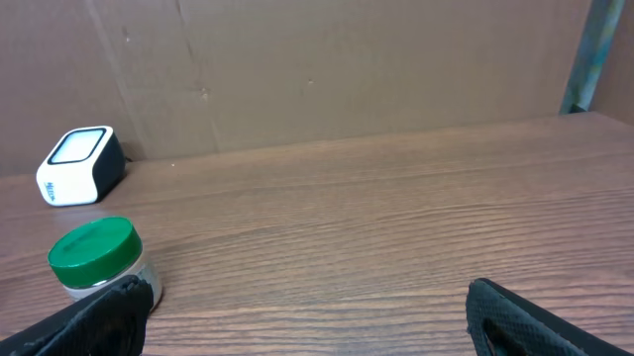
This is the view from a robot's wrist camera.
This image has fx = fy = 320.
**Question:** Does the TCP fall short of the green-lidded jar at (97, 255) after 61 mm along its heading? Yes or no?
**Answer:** yes

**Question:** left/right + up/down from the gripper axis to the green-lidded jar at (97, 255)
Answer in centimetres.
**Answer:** 17.6 cm left, 9.4 cm down

